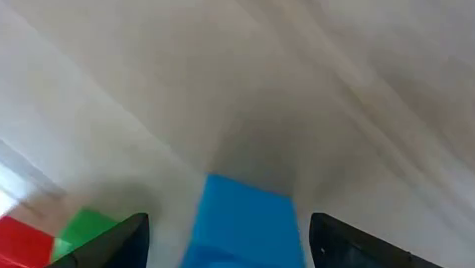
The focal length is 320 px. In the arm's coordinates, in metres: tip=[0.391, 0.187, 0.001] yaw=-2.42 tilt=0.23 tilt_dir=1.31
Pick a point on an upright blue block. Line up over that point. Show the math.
Upright blue block: at (237, 255)
Spot straight below the gripper: (233, 229)
Gap right in the picture ≈ 0.003 m
Gap up in the picture ≈ 0.009 m (as if seen from straight overhead; perspective puts the point's pixel below the landing spot)
Picture right, in the arm's axes = (cos(yaw), sin(yaw)) = (cos(-2.42), sin(-2.42)) = (-0.751, -0.661)
Picture up, in the arm's axes = (-sin(yaw), cos(yaw)) = (0.661, -0.751)
Move = gap right × picture right + gap up × picture up = 0.003 × (-0.751, -0.661) + 0.009 × (0.661, -0.751) = (0.004, -0.009) m
New position = tip + move = (0.391, 0.187) + (0.004, -0.009) = (0.395, 0.178) m
Distance to move = √(0.004² + (-0.009)²) = 0.010 m
Lined up to begin with (within 0.02 m)? 0.010 < 0.02, so yes
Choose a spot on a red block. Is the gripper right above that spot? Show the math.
Red block: at (8, 250)
Spot straight below the gripper: (233, 229)
Gap right in the picture ≈ -0.085 m
Gap up in the picture ≈ -0.015 m
Picture right, in the arm's axes = (cos(yaw), sin(yaw)) = (cos(-2.42), sin(-2.42)) = (-0.751, -0.661)
Picture up, in the arm's axes = (-sin(yaw), cos(yaw)) = (0.661, -0.751)
Move = gap right × picture right + gap up × picture up = -0.085 × (-0.751, -0.661) + (-0.015) × (0.661, -0.751) = (0.054, 0.067) m
New position = tip + move = (0.391, 0.187) + (0.054, 0.067) = (0.445, 0.254) m
Distance to move = √(0.054² + 0.067²) = 0.086 m
Lined up (within 0.02 m)? 0.086 ≥ 0.02, so no
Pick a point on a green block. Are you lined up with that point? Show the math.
Green block: at (87, 230)
Spot straight below the gripper: (233, 229)
Gap right in the picture ≈ -0.053 m
Gap up in the picture ≈ -0.006 m
Picture right, in the arm's axes = (cos(yaw), sin(yaw)) = (cos(-2.42), sin(-2.42)) = (-0.751, -0.661)
Picture up, in the arm's axes = (-sin(yaw), cos(yaw)) = (0.661, -0.751)
Move = gap right × picture right + gap up × picture up = -0.053 × (-0.751, -0.661) + (-0.006) × (0.661, -0.751) = (0.036, 0.040) m
New position = tip + move = (0.391, 0.187) + (0.036, 0.040) = (0.427, 0.227) m
Distance to move = √(0.036² + 0.040²) = 0.054 m
Lined up (within 0.02 m)? 0.054 ≥ 0.02, so no
